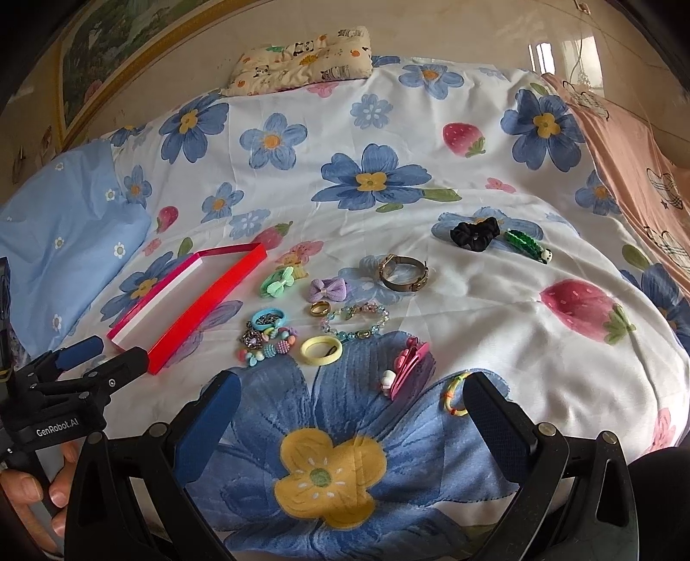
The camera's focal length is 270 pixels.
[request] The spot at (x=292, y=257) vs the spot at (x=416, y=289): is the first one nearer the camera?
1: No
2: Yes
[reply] 1
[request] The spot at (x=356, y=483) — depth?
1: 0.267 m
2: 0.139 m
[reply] 2
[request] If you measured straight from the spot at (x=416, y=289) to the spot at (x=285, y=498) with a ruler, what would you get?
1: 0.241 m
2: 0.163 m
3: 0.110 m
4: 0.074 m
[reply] 1
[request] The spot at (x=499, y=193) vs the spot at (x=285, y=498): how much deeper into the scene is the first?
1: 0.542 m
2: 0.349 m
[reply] 2
